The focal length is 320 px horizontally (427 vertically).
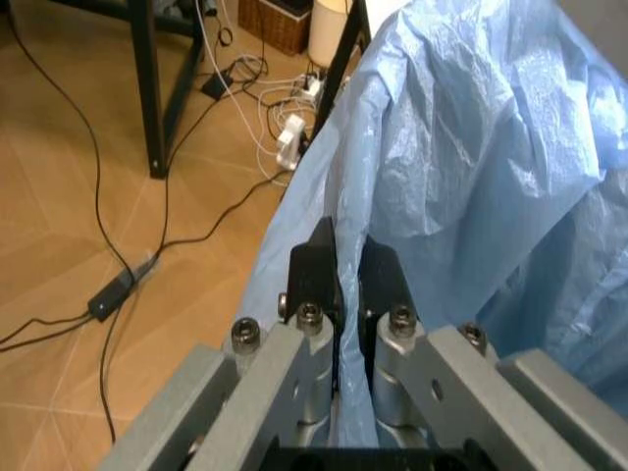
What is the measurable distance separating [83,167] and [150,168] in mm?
241

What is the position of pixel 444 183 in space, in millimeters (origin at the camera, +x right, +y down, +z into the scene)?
(60, -19, 143)

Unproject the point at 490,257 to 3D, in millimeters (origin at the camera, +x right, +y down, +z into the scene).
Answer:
(83, 6, 148)

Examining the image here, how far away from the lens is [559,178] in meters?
0.13

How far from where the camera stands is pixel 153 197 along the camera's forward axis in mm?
1144

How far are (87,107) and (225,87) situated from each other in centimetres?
59.0

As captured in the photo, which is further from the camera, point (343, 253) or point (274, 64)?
point (274, 64)

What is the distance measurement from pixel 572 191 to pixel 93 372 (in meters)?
1.00

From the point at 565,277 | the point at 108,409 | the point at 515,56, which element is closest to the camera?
the point at 515,56

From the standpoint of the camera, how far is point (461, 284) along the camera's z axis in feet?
0.52

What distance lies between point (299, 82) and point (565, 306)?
5.766ft

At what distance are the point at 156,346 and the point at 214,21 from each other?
1.60 meters

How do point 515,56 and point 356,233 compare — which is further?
point 515,56

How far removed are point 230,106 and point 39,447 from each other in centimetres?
117.7

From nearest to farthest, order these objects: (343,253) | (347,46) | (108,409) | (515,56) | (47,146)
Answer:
(343,253) → (515,56) → (108,409) → (347,46) → (47,146)

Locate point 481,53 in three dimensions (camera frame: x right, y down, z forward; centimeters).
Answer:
(7.0, -5.8, 13.2)

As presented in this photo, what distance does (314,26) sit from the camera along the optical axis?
1817mm

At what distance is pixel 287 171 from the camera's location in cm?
136.3

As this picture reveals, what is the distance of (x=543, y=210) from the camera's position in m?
0.13

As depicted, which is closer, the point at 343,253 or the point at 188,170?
the point at 343,253

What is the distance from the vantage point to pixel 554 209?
0.13 metres

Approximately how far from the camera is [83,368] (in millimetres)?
819

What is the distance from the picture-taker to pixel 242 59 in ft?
5.79
